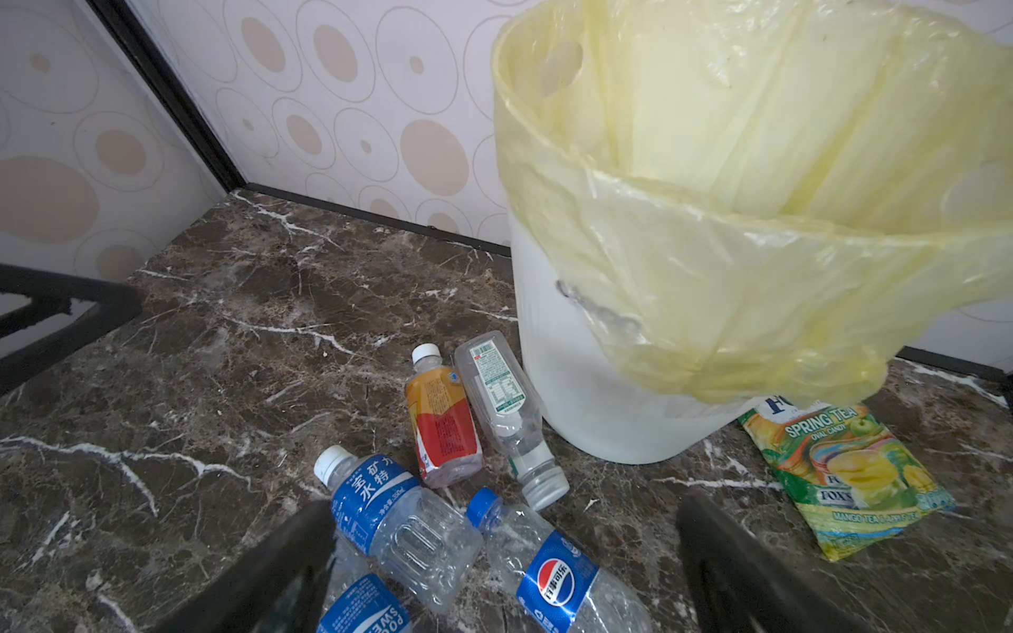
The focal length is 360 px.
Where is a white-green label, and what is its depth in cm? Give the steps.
Position in the image: (504, 392)
Opposite edges: (477, 346), (515, 411)
Apparent size = sqrt((515 - 477)^2 + (411 - 346)^2) = 75 px
Actual size ≈ 7.4 cm
Depth = focal length * actual size / apparent size = 360 * 7.4 / 75 = 35.5 cm
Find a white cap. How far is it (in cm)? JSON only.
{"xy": [328, 460], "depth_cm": 32.2}
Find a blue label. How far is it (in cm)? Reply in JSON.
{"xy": [561, 574], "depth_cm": 26.0}
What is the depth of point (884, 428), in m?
0.34
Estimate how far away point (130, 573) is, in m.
0.32
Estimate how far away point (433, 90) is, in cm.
42.7
